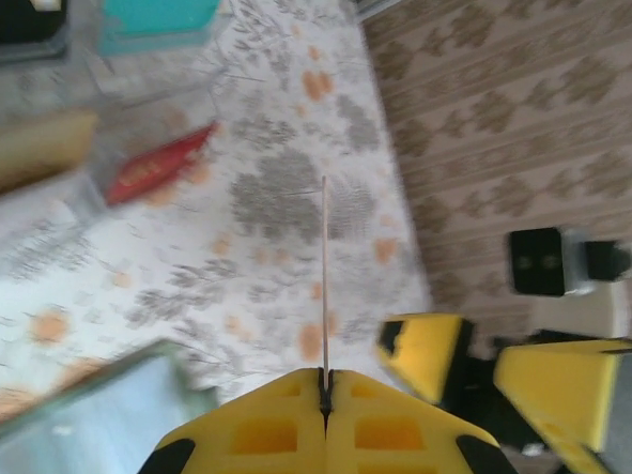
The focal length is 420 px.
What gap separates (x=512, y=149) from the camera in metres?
0.66

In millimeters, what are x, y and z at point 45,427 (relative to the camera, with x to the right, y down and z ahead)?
(-135, 95, 206)

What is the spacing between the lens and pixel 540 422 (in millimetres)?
154

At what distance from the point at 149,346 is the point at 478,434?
0.25 m

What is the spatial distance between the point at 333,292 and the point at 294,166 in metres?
0.14

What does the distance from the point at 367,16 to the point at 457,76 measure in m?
0.20

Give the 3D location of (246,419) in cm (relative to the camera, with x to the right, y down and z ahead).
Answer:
(-1.2, 3.1, 6.9)

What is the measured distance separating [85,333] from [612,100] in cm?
69.6

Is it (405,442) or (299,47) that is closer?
(405,442)

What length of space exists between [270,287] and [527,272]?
215 millimetres

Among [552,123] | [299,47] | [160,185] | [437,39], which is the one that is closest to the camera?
[160,185]

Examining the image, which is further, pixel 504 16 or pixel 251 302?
pixel 504 16

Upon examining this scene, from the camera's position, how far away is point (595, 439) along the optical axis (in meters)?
0.14

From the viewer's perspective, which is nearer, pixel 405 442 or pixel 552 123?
pixel 405 442

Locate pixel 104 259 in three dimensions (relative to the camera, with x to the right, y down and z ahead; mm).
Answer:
(-130, 14, 255)

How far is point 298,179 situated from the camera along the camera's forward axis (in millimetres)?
451

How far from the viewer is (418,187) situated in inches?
29.50

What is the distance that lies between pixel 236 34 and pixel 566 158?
0.51 meters

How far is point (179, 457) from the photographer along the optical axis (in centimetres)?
5.8

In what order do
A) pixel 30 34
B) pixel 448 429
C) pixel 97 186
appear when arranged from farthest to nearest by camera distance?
pixel 97 186 → pixel 30 34 → pixel 448 429

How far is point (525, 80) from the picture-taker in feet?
2.08

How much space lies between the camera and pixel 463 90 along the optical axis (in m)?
0.68

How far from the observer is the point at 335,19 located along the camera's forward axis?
1.995 feet
